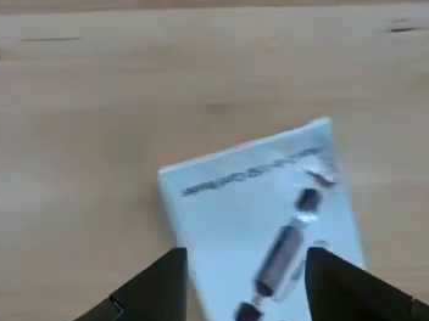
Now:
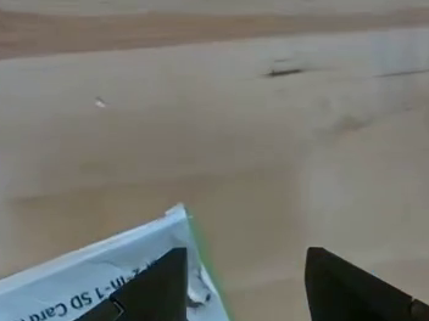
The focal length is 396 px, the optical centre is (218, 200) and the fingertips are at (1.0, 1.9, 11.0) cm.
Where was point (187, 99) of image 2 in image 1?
[330, 44]
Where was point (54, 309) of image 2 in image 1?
[235, 175]
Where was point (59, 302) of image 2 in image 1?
[239, 171]
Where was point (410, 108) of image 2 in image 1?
out of view
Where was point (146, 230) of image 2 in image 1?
[303, 127]
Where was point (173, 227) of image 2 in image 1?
[320, 128]
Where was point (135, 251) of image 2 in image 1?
[293, 141]
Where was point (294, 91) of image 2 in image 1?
[406, 44]
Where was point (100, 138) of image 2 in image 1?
[271, 66]
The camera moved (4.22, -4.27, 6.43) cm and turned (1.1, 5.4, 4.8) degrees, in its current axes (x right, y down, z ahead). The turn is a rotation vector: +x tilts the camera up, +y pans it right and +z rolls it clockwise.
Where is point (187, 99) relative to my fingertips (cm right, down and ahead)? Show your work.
In image 1: (330, 44)
Lens distortion: small
Corrected for the turn = (330, 44) rotated by (-1.1, -5.4, -4.8) degrees = (277, 49)
Shift in x = 277 - 187 = 90 px
Pixels from centre = 277 - 218 = 59 px
Depth = (focal length · move right - pixels from centre · move ahead) / shift = (396 · 4.22 - 59 · 6.43) / 90 = (1671.12 - 379.37) / 90 = 1291.75 / 90 = 14.4 cm
Right of the camera = (x - centre x) · depth / focal length = (187 - 218) · 14.4 / 396 = -1.1 cm
Down from the camera = (y - centre y) · depth / focal length = (99 - 200) · 14.4 / 396 = -3.7 cm
Offset = (right, down, depth) - fingertips = (-1.1, -3.7, 14.4) - (1.0, 1.9, 11.0) = (-2.1, -5.6, 3.4) cm
Between the fingers? no
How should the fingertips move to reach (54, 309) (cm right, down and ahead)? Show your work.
In image 1: (235, 175)
Lens distortion: small
Corrected for the turn = (235, 175) rotated by (-1.1, -5.4, -4.8) degrees = (196, 183)
Shift in x = 196 - 54 = 142 px
Pixels from centre = 196 - 218 = -22 px
Depth = (focal length · move right - pixels from centre · move ahead) / shift = (396 · 4.22 - (-22) · 6.43) / 142 = (1671.12 - (-141.46)) / 142 = 1812.58 / 142 = 12.8 cm
Right of the camera = (x - centre x) · depth / focal length = (54 - 218) · 12.8 / 396 = -5.3 cm
Down from the camera = (y - centre y) · depth / focal length = (309 - 200) · 12.8 / 396 = 3.5 cm
Offset = (right, down, depth) - fingertips = (-5.3, 3.5, 12.8) - (1.0, 1.9, 11.0) = (-6.3, 1.6, 1.8) cm
Between the fingers? no
